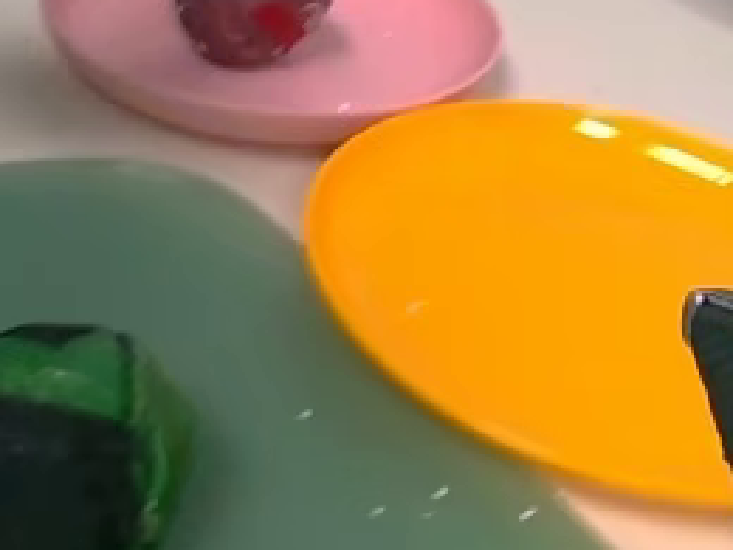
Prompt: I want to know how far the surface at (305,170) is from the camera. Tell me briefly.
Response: 41 cm from the camera.

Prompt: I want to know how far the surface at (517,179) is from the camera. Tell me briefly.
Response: 42 cm from the camera.

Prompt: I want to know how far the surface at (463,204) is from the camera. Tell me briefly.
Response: 40 cm from the camera.

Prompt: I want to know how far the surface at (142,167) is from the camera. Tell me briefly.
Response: 39 cm from the camera.

